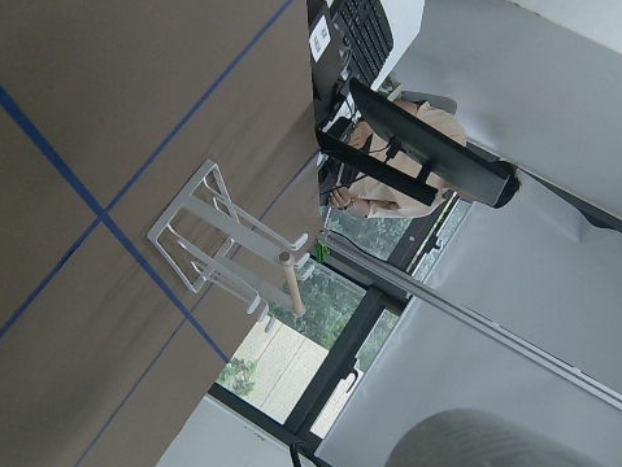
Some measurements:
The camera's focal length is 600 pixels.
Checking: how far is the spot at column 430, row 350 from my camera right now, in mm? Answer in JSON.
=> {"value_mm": 2703}
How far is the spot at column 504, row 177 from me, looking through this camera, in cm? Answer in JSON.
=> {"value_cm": 98.0}
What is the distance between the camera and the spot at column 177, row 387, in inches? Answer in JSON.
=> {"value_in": 46.1}
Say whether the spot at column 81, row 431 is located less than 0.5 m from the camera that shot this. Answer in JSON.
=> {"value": false}
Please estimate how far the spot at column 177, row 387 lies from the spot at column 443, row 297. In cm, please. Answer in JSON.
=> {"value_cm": 63.8}
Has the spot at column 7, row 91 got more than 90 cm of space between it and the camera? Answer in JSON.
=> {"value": false}
